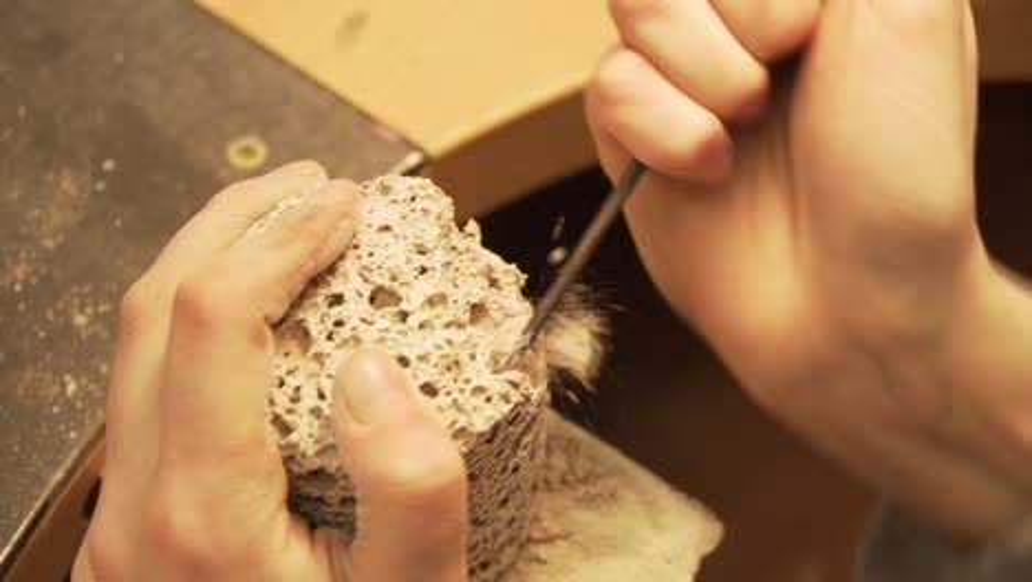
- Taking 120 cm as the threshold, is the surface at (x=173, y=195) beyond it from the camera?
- no
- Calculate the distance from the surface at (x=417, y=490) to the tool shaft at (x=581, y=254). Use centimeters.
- 8.2 cm
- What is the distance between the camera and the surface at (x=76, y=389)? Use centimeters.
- 48.2 cm
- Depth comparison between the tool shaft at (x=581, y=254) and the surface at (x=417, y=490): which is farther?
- the tool shaft at (x=581, y=254)
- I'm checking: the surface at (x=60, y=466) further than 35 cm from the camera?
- yes
